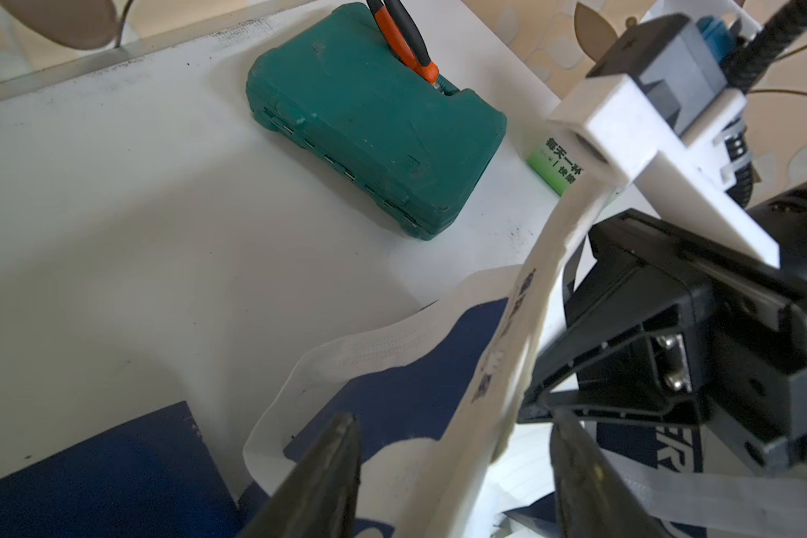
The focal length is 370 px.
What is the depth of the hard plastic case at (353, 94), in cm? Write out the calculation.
True span ~ 23.4 cm
Edges: (285, 44), (475, 184)
Span in the image = sqrt((475 - 285)**2 + (184 - 44)**2) = 236 px
Depth = focal length * true span / span in the image = 370 * 23.4 / 236 = 36.7 cm
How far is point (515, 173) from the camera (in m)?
0.511
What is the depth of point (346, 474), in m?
0.087
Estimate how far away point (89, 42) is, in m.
0.351
